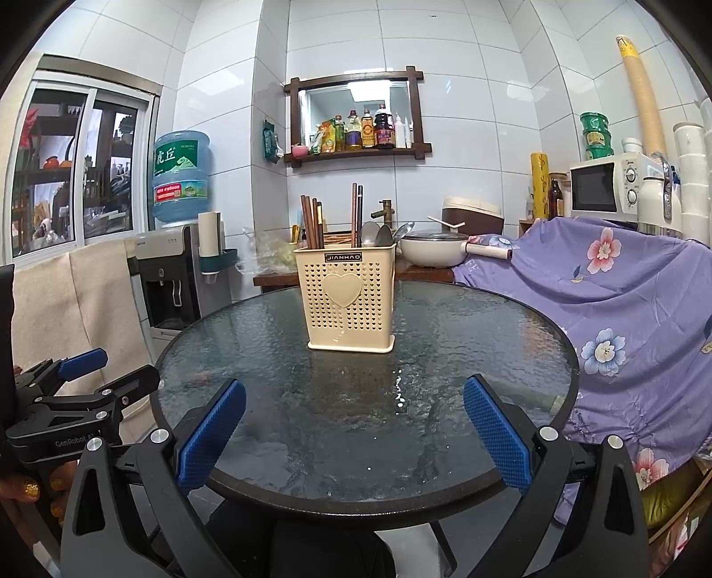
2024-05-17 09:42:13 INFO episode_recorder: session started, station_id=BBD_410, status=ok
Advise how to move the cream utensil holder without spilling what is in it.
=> Keep it upright and grip both sides gently.
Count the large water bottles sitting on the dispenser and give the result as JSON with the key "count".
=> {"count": 1}
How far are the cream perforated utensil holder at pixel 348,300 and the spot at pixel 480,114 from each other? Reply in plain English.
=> About 144.4 cm, straight-line.
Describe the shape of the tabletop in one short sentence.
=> The tabletop is round.
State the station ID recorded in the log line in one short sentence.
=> The station ID is BBD_410.
